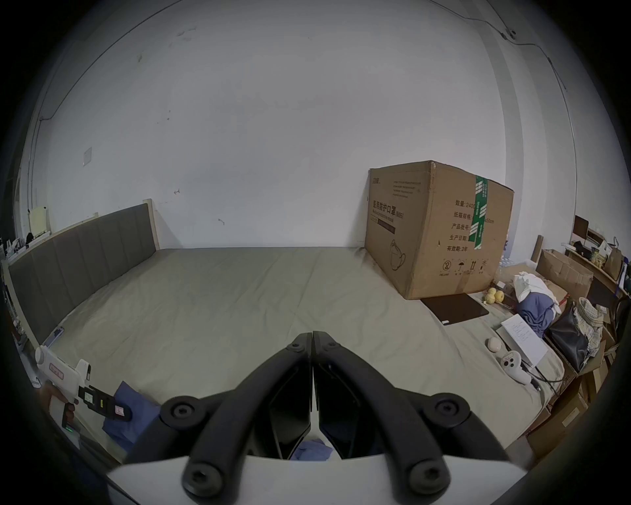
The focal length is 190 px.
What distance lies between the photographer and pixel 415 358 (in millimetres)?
382

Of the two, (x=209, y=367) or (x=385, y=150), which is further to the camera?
(x=385, y=150)

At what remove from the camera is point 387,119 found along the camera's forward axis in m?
0.909

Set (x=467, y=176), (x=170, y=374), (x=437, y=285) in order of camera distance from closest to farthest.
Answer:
1. (x=170, y=374)
2. (x=467, y=176)
3. (x=437, y=285)

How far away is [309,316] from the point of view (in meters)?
0.551

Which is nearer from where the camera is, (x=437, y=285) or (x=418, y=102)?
(x=437, y=285)

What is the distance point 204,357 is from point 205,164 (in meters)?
1.080

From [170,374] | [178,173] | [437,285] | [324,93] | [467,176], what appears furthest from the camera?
[178,173]

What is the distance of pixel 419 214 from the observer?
563 mm

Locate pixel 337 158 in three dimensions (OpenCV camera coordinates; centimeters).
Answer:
(12.9, -55.4, 100.2)

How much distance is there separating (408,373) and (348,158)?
1.068 meters

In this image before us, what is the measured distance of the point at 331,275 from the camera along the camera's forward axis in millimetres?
805

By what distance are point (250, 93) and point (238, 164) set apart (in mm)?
468

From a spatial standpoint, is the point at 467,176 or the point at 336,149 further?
the point at 336,149

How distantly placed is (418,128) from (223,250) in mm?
1486

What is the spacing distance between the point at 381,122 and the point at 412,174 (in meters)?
0.618

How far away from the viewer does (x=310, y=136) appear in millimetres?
945

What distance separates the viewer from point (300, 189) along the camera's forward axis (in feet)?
3.473

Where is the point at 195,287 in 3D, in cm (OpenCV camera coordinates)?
(-49.7, 14.1, 66.3)

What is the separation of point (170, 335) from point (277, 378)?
22.44 inches

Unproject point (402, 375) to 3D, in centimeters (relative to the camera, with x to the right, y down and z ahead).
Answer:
(20.2, 28.3, 34.2)

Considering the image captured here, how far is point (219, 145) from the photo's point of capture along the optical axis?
3.007 feet

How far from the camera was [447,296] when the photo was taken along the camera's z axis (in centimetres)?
63.7
